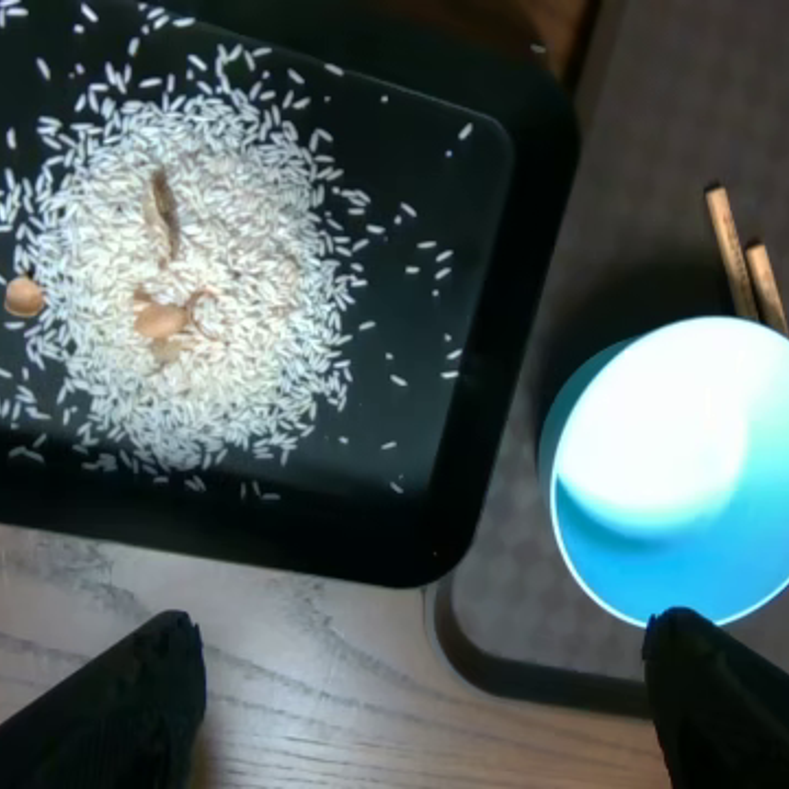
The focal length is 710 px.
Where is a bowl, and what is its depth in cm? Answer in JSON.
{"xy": [693, 424], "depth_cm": 30.5}
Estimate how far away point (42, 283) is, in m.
0.251
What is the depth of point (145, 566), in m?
0.280
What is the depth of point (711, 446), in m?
0.309
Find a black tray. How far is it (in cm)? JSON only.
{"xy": [358, 533], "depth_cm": 28.5}
